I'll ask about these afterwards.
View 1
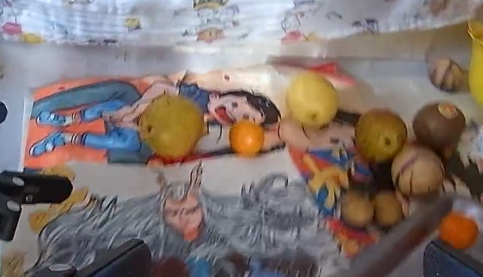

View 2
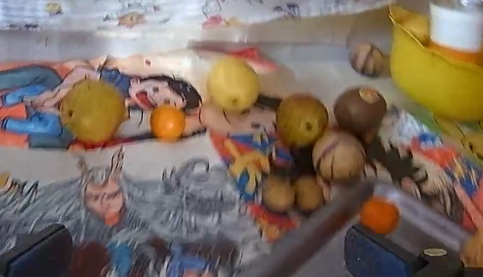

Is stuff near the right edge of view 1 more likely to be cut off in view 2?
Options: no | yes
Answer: no
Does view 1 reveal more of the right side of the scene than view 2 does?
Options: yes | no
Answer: no
